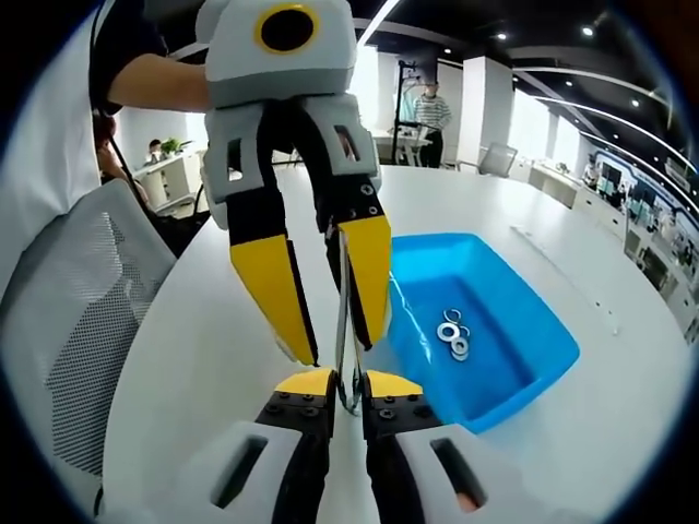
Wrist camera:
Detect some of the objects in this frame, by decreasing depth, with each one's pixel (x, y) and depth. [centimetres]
white cabinet: [170, 182], 237.0 cm
white cabinet: [520, 170], 215.4 cm
gray mesh chair: [498, 159], 188.5 cm
blue plastic tray: [520, 347], 15.0 cm

